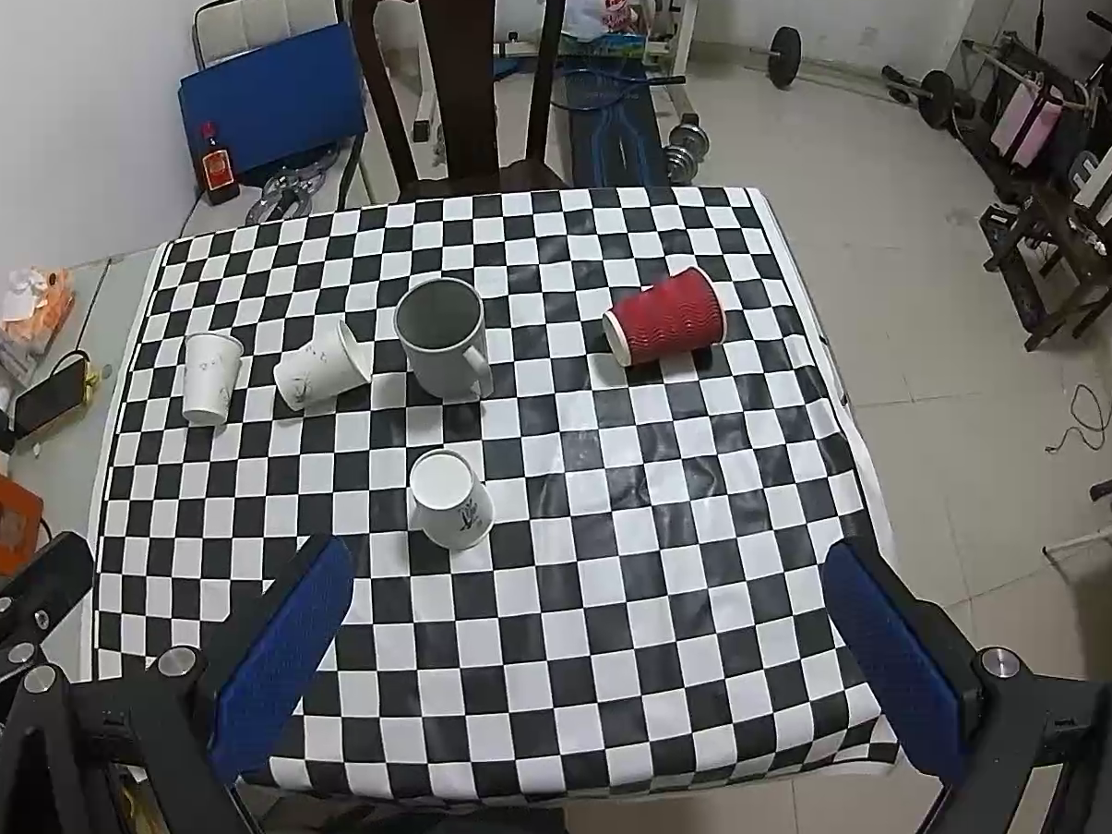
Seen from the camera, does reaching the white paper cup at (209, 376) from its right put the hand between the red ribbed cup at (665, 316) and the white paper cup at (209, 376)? Yes.
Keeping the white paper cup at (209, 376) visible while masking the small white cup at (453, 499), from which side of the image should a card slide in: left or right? Right.
